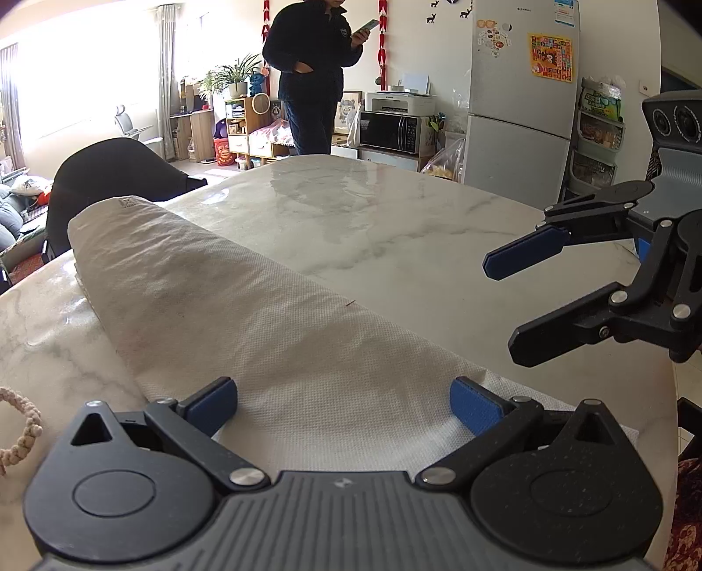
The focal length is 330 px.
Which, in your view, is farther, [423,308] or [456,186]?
[456,186]

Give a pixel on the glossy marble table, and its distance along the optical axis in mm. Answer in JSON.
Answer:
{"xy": [394, 227], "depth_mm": 310}

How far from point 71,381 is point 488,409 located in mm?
237

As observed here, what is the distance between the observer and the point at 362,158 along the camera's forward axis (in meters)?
2.204

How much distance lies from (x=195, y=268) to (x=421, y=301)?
15.3 cm

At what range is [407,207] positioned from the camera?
356mm

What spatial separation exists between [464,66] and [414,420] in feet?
7.631

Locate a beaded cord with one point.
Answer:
(17, 431)

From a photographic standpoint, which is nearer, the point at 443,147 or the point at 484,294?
the point at 484,294

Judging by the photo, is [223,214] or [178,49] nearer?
[223,214]

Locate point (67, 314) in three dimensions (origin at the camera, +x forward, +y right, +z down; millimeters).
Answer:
(206, -237, 10)

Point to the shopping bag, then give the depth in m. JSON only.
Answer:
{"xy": [246, 316], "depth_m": 0.174}

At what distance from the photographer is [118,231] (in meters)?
0.215

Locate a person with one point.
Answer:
(312, 75)

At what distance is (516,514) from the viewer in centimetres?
4.1

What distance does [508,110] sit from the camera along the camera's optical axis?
1224mm

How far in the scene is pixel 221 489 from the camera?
5.8 centimetres

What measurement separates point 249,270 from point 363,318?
0.081m

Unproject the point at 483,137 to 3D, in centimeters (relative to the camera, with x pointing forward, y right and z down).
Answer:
(138.5, 70.7, -83.6)

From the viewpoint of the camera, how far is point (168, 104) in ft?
11.861

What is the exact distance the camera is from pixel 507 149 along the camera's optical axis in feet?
4.398
